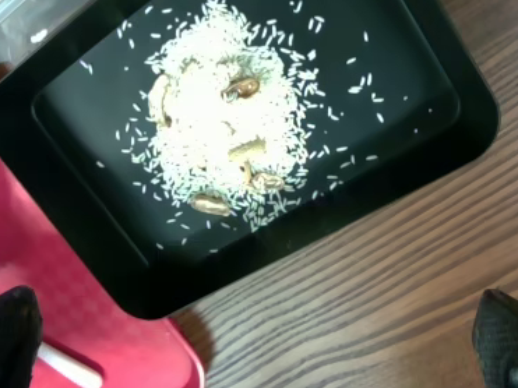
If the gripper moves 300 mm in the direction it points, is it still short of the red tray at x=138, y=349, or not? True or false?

false

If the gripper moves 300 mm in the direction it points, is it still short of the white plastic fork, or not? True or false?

false

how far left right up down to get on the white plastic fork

left 162 mm, down 260 mm

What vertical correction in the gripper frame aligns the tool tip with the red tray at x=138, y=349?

down 237 mm

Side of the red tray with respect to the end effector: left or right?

left

